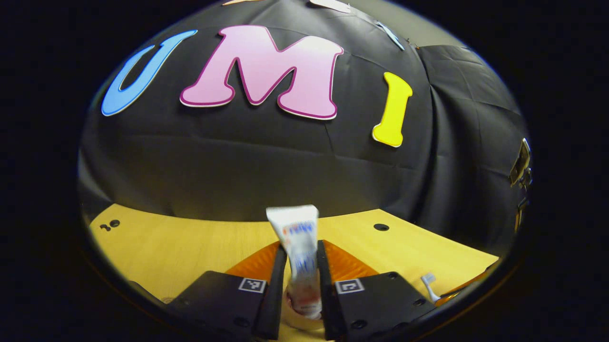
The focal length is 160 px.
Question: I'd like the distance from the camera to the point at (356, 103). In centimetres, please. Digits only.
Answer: 35.6

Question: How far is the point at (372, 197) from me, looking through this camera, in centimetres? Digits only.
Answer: 49.8

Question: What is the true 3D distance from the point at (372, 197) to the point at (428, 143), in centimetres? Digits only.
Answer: 46.6

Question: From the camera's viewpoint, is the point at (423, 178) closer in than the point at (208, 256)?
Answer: No.

